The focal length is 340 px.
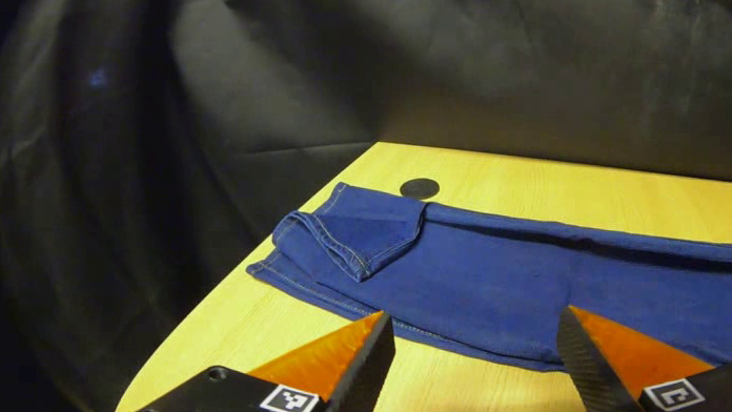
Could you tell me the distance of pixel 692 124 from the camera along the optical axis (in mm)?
301

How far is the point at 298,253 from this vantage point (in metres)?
0.351

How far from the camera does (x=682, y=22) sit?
222 millimetres

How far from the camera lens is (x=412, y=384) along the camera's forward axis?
212 millimetres

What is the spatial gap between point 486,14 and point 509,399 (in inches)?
19.21

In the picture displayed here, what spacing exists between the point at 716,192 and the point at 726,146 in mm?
90

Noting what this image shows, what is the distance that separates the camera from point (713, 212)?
0.916 feet

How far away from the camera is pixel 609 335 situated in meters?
0.095

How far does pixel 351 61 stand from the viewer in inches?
19.82

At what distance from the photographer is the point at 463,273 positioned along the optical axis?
0.299 metres

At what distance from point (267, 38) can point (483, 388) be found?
639 mm

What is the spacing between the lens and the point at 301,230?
14.76 inches

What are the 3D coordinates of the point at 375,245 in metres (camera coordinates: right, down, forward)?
(0.009, 0.046, 0.345)

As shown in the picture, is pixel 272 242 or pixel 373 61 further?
pixel 373 61

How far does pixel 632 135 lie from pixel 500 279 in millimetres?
342

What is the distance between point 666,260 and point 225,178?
0.791 m

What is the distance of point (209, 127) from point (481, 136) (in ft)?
1.801

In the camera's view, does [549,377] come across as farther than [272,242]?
No

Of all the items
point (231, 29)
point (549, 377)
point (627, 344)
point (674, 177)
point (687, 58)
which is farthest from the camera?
point (231, 29)

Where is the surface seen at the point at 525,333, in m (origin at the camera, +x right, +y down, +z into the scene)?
(0.114, 0.116, 0.223)

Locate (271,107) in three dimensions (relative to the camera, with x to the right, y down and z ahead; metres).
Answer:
(-0.189, -0.201, 0.602)

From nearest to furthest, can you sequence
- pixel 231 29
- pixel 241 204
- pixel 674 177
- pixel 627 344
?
pixel 627 344 → pixel 674 177 → pixel 231 29 → pixel 241 204

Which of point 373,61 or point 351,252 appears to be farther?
point 373,61
